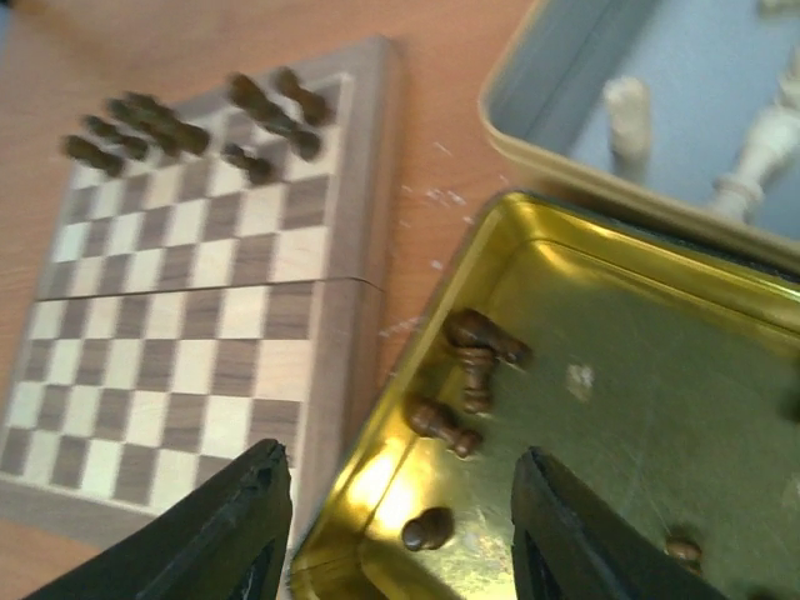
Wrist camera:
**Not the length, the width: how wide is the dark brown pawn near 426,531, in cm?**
1.5

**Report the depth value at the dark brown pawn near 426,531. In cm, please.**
19.6

